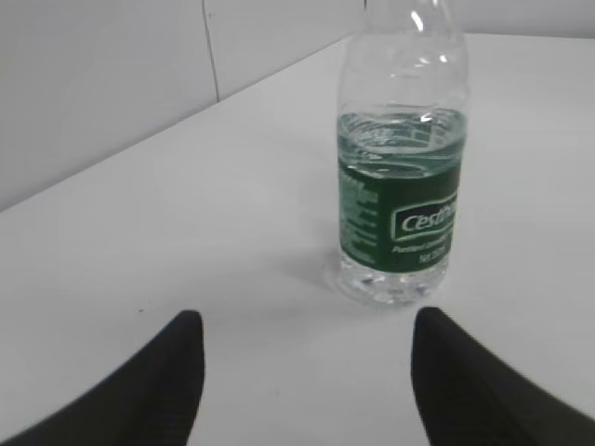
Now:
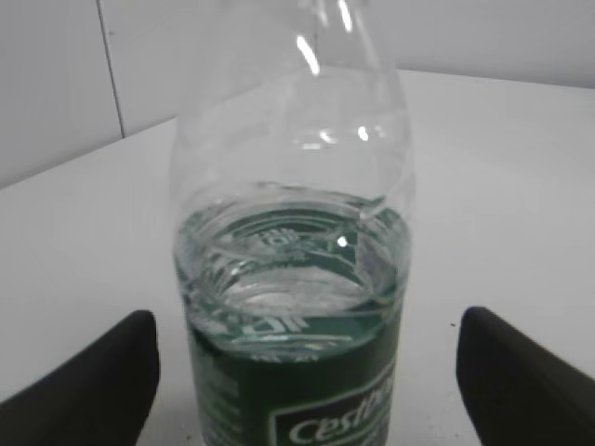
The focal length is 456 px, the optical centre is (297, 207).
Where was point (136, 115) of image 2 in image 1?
[227, 82]
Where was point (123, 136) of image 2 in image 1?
[218, 100]
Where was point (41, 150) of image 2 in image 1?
[165, 111]
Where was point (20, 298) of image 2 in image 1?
[192, 202]
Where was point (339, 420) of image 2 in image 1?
[428, 218]
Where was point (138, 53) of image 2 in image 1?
[228, 30]
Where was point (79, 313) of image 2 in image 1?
[233, 209]
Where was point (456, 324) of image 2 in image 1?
[493, 209]
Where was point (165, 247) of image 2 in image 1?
[276, 172]
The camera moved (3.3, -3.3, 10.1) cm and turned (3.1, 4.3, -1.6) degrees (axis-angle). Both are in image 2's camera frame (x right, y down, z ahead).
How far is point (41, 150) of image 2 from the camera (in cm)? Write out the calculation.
Match in image 1: (165, 111)
Lens distortion: small
With the camera's turn undone = (165, 111) rotated by (-3.1, -4.3, 1.6) degrees = (131, 130)
Shift in x = 131 - 41 = 90 px
Pixels from centre = 131 - 297 = -166 px
Depth = (focal length * move right - pixels from centre * move ahead) / shift = (456 * 3.3 - (-166) * 10.1) / 90 = (1504.8 - (-1676.6)) / 90 = 3181.4 / 90 = 35.3 cm
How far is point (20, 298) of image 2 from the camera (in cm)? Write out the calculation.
Match in image 1: (192, 202)
Lens distortion: small
With the camera's turn undone = (192, 202) rotated by (-3.1, -4.3, 1.6) degrees = (155, 223)
Shift in x = 155 - 20 = 135 px
Pixels from centre = 155 - 297 = -142 px
Depth = (focal length * move right - pixels from centre * move ahead) / shift = (456 * 3.3 - (-142) * 10.1) / 135 = (1504.8 - (-1434.2)) / 135 = 2939 / 135 = 21.8 cm
